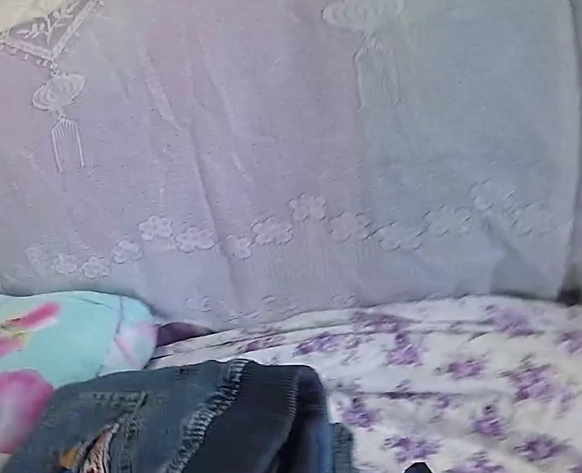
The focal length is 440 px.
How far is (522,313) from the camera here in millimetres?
503

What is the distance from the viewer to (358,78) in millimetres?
521

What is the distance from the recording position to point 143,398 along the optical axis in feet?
0.81

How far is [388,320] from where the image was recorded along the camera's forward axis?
0.54 metres

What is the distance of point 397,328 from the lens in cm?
52.7

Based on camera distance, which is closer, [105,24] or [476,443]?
[476,443]

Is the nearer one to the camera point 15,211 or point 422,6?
point 422,6

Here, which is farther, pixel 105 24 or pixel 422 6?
pixel 105 24

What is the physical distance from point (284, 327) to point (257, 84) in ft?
1.07

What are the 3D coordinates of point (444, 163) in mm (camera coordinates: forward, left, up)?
(502, -182, 94)

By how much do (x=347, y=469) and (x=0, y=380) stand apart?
0.44m

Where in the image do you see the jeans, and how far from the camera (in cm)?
(182, 471), 17.8 cm

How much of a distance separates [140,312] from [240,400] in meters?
0.46

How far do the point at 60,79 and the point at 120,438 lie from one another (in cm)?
58.1

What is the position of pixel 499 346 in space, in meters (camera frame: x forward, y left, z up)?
(0.481, -0.255, -0.118)

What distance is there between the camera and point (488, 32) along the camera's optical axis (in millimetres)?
464

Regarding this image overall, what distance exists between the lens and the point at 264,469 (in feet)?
0.56

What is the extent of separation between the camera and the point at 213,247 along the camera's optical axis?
614 mm
